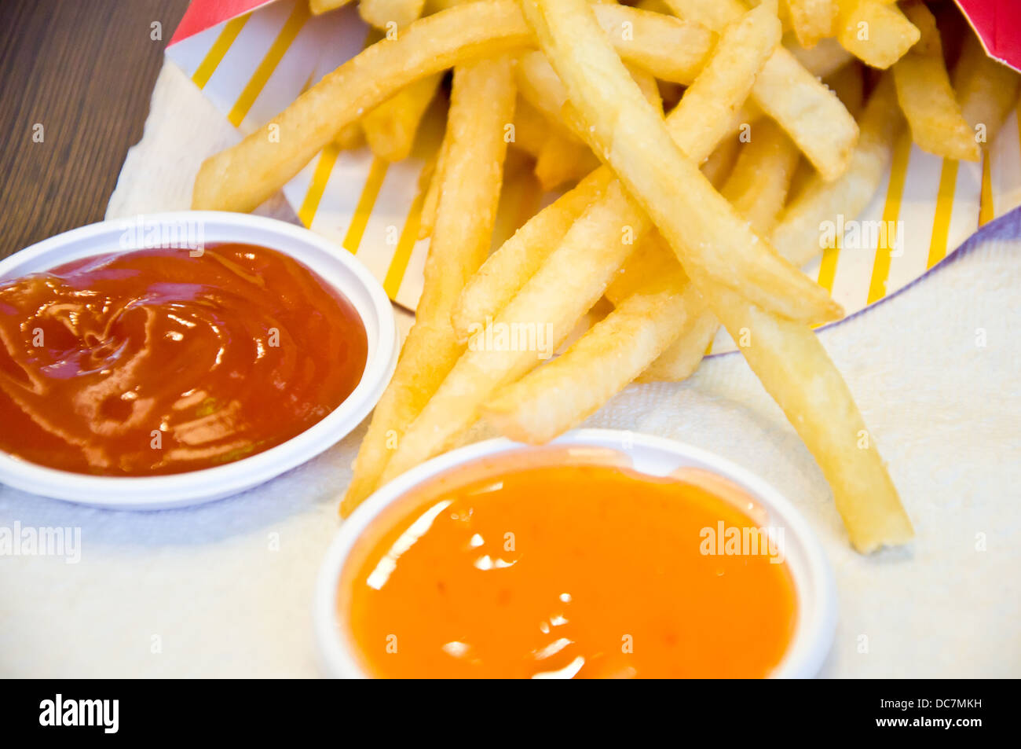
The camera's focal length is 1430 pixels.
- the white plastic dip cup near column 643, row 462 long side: 6 cm
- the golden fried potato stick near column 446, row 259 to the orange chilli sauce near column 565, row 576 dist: 6 cm
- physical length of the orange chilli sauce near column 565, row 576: 5 cm
